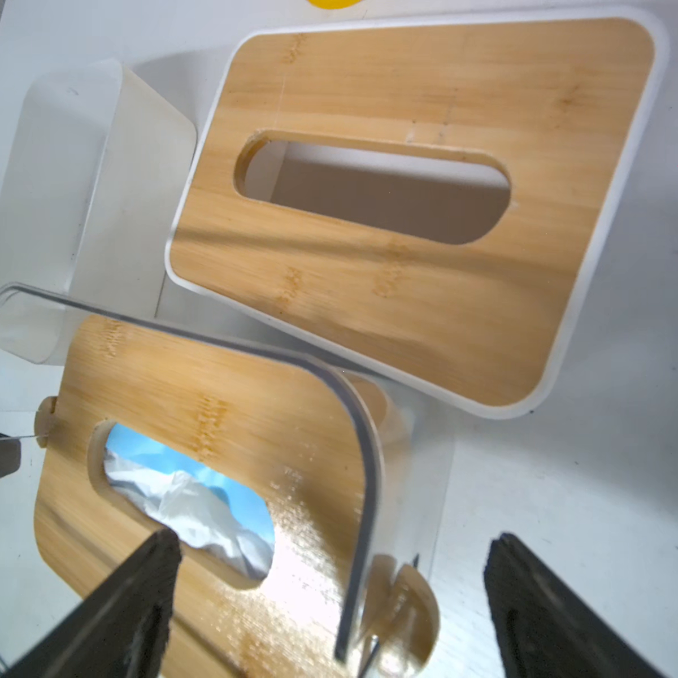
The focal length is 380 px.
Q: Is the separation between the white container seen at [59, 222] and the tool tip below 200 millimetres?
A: no
